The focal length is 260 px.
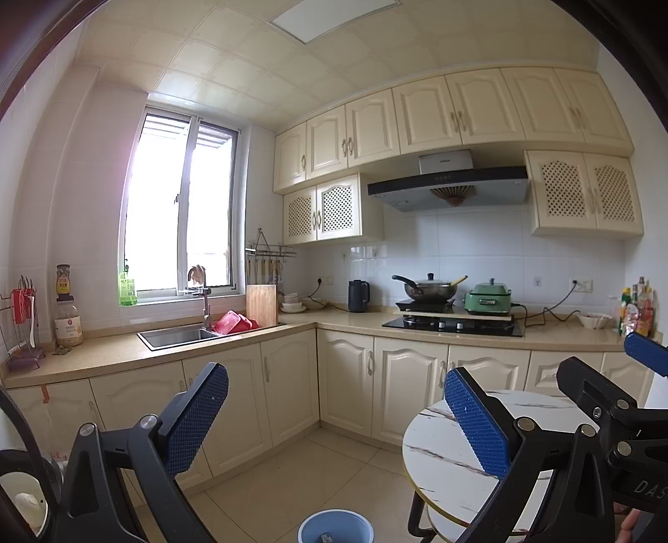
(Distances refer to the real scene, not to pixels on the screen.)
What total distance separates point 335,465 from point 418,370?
737 millimetres

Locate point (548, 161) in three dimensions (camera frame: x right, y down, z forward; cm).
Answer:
(123.3, -76.4, 103.9)

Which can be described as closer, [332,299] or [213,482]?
[213,482]

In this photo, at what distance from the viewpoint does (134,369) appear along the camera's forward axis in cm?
78.0

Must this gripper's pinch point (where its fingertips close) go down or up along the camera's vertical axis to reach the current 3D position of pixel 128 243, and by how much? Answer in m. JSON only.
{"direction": "up", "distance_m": 0.354}

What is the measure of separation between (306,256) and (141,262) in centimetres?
147.6

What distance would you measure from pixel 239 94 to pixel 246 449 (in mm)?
2404

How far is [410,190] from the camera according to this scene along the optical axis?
4.850ft

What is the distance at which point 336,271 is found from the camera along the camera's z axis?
2.353 meters

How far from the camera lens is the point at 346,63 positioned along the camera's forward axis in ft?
4.219

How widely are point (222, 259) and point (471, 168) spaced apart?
1.841 meters

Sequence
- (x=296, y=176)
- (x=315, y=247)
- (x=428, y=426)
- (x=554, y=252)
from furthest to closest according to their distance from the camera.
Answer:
(x=315, y=247) > (x=296, y=176) > (x=554, y=252) > (x=428, y=426)

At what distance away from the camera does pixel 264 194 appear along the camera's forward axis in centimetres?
211.2

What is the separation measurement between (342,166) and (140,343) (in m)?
1.686

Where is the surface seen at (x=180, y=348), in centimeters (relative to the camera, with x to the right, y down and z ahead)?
(-65.9, 23.7, 99.3)

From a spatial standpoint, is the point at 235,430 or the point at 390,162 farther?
the point at 390,162

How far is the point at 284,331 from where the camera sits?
4.928ft

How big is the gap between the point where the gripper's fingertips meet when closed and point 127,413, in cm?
108.9

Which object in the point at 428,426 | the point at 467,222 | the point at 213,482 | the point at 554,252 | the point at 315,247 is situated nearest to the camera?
the point at 428,426

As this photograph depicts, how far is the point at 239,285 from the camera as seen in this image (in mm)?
1985

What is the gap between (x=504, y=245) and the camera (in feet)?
5.046

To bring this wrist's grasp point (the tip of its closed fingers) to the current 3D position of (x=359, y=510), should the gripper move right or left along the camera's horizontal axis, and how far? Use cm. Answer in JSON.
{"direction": "right", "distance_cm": 11.1}

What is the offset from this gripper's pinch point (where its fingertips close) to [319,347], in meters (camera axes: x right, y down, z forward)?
(-0.109, 0.329, 1.633)

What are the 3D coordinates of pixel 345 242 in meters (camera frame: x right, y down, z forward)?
(0.082, -0.421, 2.205)

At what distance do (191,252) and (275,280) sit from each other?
0.742 m

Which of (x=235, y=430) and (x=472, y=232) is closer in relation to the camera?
(x=235, y=430)

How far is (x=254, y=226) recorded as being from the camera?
2035 millimetres
